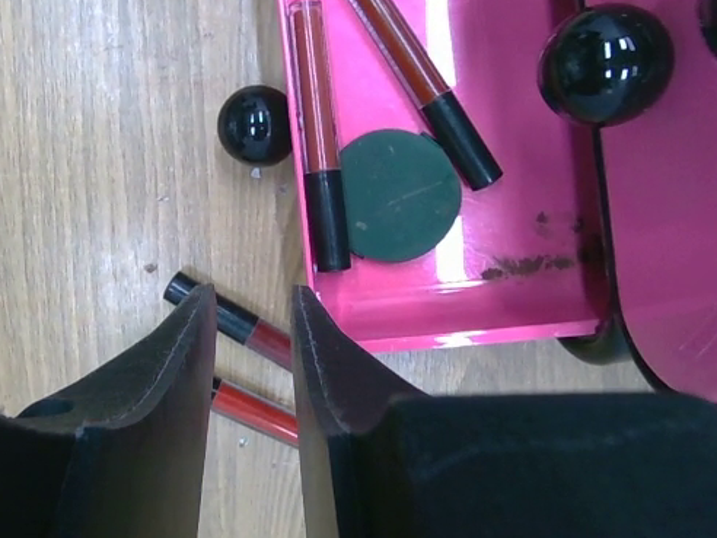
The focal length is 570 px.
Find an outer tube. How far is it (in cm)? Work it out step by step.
Position in the image: (324, 194)
Edge pixels: (302, 0), (332, 270)
Apparent size = √((332 - 302)² + (270 - 0)²) = 272 px
Actual size ≈ 10.2 cm
Distance = focal length · actual size / apparent size = 570 · 10.2 / 272 = 21.4 cm
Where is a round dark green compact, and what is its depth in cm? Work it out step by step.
Position in the image: (402, 184)
Edge pixels: (396, 129), (410, 258)
Apparent size = √((410 - 396)² + (258 - 129)²) = 130 px
Actual size ≈ 5.0 cm
Distance = focal length · actual size / apparent size = 570 · 5.0 / 130 = 21.9 cm
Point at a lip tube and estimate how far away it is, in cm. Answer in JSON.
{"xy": [402, 48], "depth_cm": 21.4}
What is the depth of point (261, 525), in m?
0.249
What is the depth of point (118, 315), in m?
0.242
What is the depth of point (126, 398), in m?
0.079
